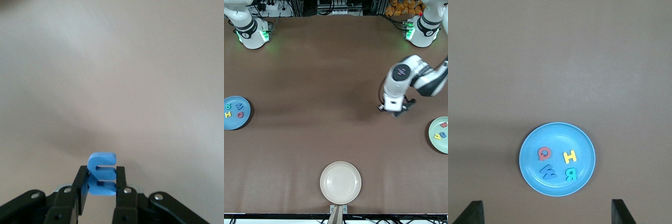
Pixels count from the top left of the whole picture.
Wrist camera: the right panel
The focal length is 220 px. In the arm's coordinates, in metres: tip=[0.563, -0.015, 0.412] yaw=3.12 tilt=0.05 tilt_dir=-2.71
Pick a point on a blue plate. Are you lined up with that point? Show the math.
Blue plate: at (553, 135)
Spot straight below the gripper: (550, 132)
Gap right in the picture ~ 0.008 m
Gap up in the picture ~ -0.009 m
Picture right, in the arm's axes = (cos(yaw), sin(yaw)) = (cos(3.12), sin(3.12)) = (-1.000, 0.022)
Picture up, in the arm's axes = (-sin(yaw), cos(yaw)) = (-0.022, -1.000)
Move = gap right * picture right + gap up * picture up = 0.008 * (-1.000, 0.022) + (-0.009) * (-0.022, -1.000) = (-0.008, 0.009) m
New position = tip + move = (0.563, -0.015) + (-0.008, 0.009) = (0.555, -0.006) m
Distance to move = sqrt((-0.008)**2 + 0.009**2) = 0.012 m
Lined up (within 0.02 m)? 0.012 < 0.02, so yes
